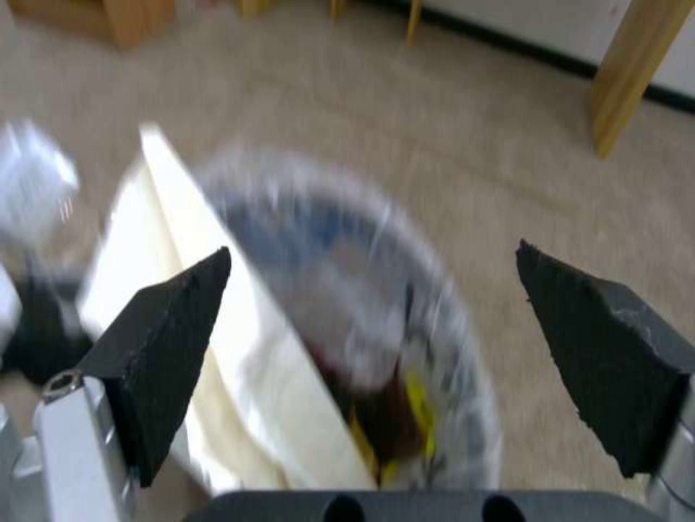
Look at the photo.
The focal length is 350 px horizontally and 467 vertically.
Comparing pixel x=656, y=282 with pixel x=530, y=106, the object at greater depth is pixel x=530, y=106.
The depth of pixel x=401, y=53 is 124.3 cm.
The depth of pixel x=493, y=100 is 115.4 cm.
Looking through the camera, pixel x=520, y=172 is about 97.7 cm away.
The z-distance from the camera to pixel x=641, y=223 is 93.2 cm.
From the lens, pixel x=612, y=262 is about 84.2 cm away.
